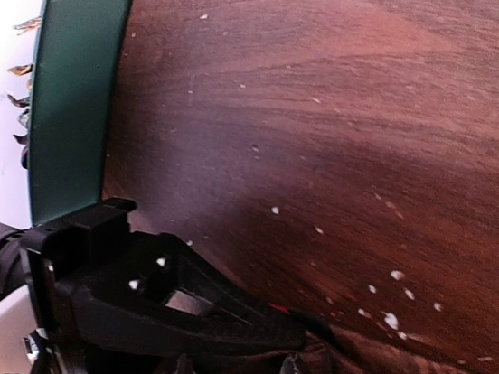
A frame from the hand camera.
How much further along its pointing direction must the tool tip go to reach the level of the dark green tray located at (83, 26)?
0.207 meters forward.
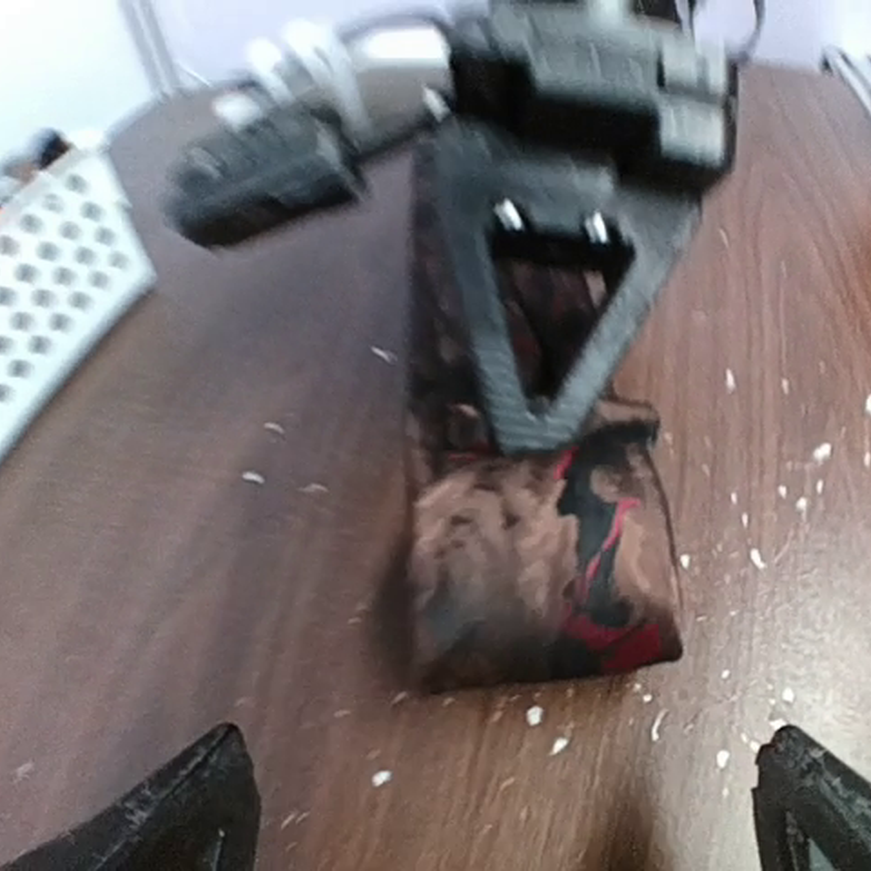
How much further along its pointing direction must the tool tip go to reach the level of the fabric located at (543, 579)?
0.033 meters forward.
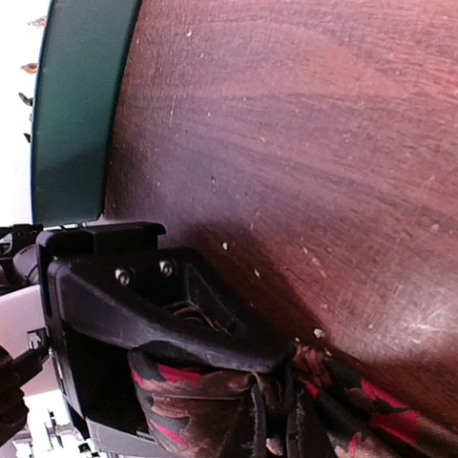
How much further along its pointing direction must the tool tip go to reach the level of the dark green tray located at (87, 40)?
0.207 meters forward.
